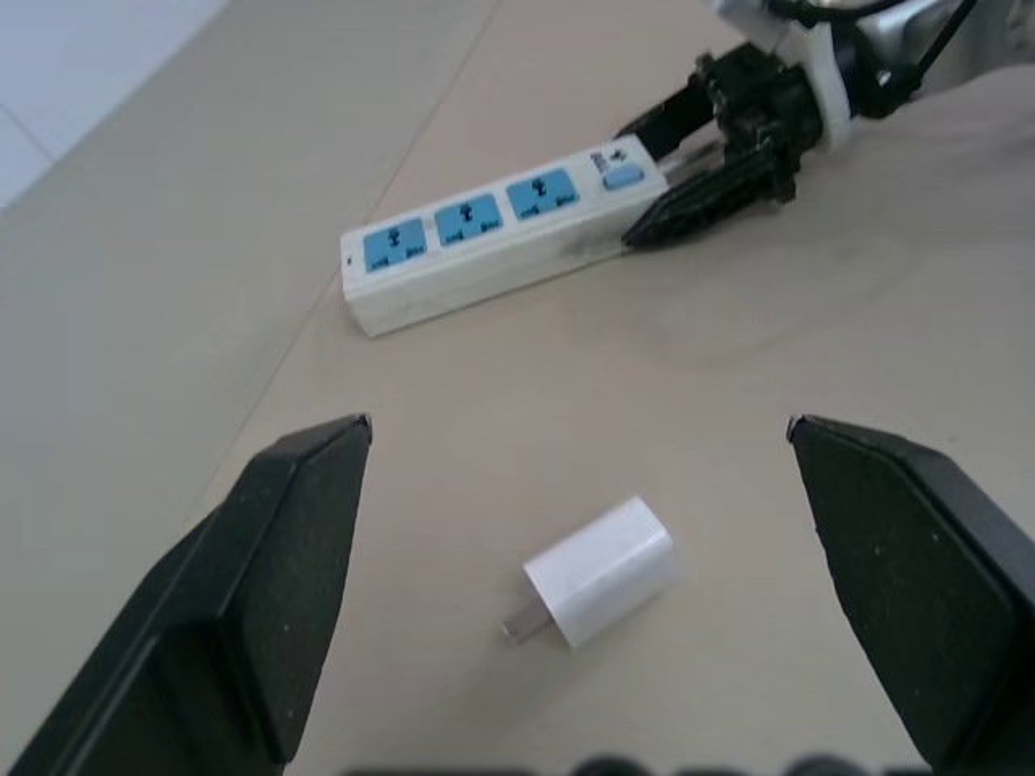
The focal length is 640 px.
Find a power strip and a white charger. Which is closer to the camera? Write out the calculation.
Power strip: pixel (537, 225), depth ≈ 32.3 cm
White charger: pixel (612, 565), depth ≈ 20.4 cm
Depths: 20.4 < 32.3
Closer: white charger
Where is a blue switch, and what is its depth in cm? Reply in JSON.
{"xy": [623, 177], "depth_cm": 32.2}
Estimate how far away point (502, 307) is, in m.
0.338
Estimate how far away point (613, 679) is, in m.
0.212
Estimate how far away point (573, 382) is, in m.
0.293
